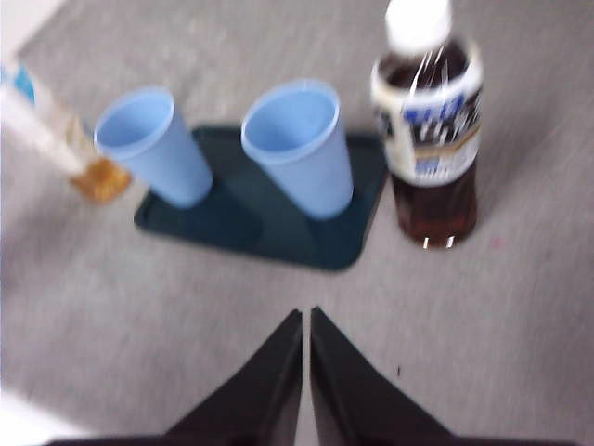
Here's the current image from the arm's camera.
camera to pixel (142, 201) longer than camera to pixel (109, 317)?
Answer:
yes
the depth at pixel (510, 377), in inches?
Answer:
Its depth is about 11.5 in.
Give me the depth of pixel (39, 54). I need it in inches.
Answer:
I'd say 30.7 in.
How much deeper does pixel (487, 108) sit in the image than pixel (531, 191), in inches?
Answer:
It's 2.3 in farther away.
Work out how far pixel (468, 226) is from the camera's viewpoint. I need it in inches.
Answer:
I'd estimate 13.4 in.
Roughly how far is pixel (487, 108) from pixel (468, 226) in the actual scene, in inches?
Answer:
Around 5.8 in.
